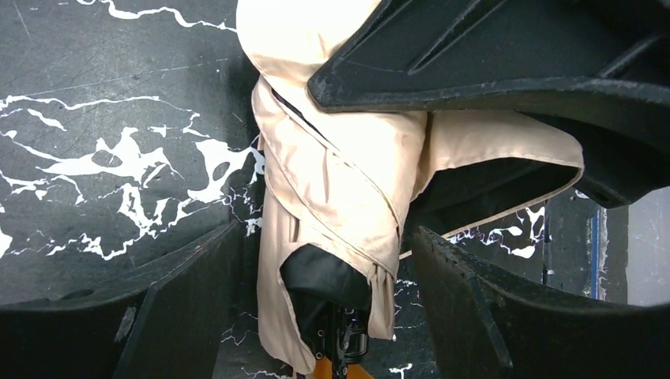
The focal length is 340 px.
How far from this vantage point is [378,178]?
120 mm

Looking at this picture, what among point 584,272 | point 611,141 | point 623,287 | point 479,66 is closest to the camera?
point 479,66

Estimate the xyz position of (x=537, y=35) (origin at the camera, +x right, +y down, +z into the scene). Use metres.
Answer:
(0.059, -0.044, 0.095)

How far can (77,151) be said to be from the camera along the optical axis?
4.96 inches

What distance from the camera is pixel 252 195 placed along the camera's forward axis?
156mm

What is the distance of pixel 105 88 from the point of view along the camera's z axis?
131 mm

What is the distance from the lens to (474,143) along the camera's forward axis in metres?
0.114

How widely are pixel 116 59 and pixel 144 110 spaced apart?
22mm

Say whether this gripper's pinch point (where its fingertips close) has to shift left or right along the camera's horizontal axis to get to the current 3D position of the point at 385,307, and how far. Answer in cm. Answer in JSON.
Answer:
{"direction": "right", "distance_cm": 2.3}

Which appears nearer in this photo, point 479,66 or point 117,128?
point 479,66

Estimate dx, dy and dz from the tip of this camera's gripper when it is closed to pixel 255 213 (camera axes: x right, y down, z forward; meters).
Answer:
(-0.031, -0.008, 0.007)

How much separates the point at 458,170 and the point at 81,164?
14.6cm

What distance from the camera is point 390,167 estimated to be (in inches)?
4.76

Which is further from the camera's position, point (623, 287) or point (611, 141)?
point (623, 287)

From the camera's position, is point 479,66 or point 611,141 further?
point 611,141

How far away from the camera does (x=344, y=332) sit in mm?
124

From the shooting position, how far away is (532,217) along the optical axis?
251mm

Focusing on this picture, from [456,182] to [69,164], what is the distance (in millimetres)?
150

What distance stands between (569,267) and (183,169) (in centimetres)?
29.8

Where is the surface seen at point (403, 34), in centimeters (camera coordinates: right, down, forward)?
(2.4, -5.2, 11.2)

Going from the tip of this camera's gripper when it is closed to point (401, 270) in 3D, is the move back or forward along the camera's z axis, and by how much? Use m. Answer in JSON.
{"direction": "forward", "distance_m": 0.045}

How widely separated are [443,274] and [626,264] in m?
0.320

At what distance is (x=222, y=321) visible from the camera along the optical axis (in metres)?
0.130

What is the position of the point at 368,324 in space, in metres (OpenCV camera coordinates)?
(0.014, 0.048, 0.124)

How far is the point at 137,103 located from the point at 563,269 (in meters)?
0.314

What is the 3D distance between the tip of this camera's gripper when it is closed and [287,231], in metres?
0.032

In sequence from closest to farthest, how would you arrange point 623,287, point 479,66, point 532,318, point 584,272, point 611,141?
point 532,318 → point 479,66 → point 611,141 → point 584,272 → point 623,287
